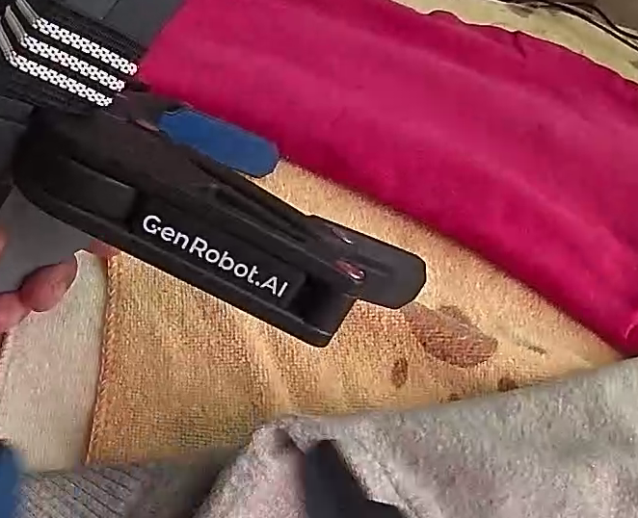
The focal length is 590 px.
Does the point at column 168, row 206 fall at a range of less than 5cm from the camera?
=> Nope.
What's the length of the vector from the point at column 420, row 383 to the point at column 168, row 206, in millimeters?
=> 121mm.
